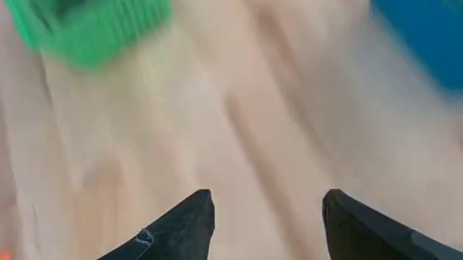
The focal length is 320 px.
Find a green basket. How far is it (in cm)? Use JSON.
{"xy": [82, 16], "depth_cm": 21.8}
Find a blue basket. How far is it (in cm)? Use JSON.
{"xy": [460, 52], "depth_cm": 16.1}
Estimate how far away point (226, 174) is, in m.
0.22
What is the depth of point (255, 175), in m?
0.22
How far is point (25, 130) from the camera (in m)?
0.28
